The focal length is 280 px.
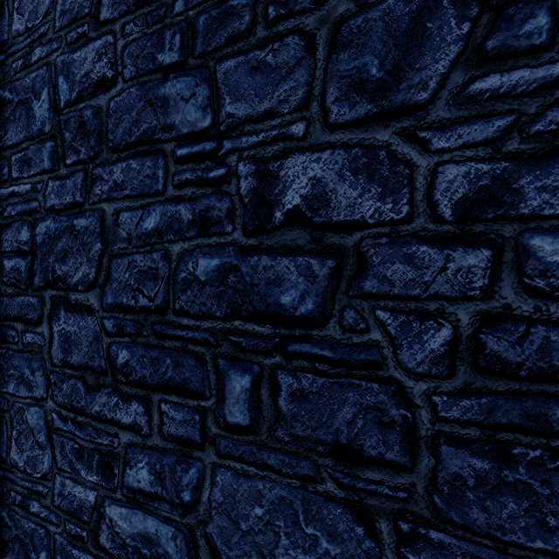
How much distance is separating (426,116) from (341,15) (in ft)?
2.08

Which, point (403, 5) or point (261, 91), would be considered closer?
point (403, 5)

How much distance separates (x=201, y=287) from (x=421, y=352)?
112cm

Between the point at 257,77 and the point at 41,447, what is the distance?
9.70 ft

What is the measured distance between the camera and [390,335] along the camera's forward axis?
117 cm

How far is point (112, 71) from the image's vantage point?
185 centimetres

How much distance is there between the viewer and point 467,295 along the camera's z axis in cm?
107

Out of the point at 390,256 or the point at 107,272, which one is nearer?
the point at 390,256

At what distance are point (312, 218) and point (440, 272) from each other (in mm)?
583

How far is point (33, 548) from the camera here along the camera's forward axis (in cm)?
216

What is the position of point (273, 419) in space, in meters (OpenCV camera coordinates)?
(-0.03, 0.69, 1.38)

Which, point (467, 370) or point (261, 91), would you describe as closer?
point (467, 370)

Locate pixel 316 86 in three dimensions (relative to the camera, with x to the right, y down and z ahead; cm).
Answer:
(17, -90, 130)

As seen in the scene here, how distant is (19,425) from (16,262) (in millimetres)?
1318

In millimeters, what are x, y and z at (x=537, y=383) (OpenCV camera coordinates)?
(908, 364, 983)

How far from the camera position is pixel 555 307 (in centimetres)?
97

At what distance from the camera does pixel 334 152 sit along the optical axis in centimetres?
127

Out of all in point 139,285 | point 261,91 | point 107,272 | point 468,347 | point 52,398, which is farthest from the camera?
point 52,398

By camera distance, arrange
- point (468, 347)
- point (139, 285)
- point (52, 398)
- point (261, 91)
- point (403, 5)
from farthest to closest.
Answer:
point (52, 398)
point (139, 285)
point (261, 91)
point (403, 5)
point (468, 347)

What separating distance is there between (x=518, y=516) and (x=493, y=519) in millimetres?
82

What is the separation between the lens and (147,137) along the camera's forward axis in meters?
1.72

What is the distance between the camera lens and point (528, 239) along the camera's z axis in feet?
3.26

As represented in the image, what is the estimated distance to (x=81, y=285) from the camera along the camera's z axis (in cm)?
196
